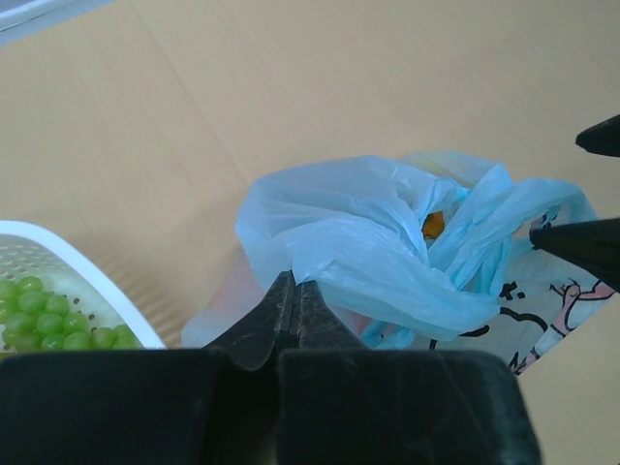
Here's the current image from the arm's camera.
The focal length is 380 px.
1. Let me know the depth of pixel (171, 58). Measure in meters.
I'd say 0.428 meters.
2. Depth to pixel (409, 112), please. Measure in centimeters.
About 43.1 centimeters from the camera.
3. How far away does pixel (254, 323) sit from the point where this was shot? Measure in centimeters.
9.2 centimeters, roughly.
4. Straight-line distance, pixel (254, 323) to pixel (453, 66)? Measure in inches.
Estimated: 18.3 inches.
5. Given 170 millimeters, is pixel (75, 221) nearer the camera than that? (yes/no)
no
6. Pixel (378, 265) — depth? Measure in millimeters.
147 millimeters or so.
